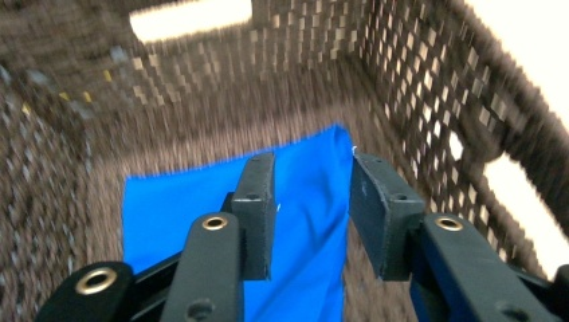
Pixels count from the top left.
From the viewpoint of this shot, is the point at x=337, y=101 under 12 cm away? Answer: No
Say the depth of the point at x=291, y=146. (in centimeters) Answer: Depth: 23 cm.
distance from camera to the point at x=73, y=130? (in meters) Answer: 0.23 m or so.
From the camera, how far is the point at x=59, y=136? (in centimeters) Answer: It's 21 cm away.
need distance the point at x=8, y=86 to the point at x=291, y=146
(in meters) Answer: Best guess: 0.19 m.
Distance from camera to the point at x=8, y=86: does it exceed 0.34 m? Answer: No
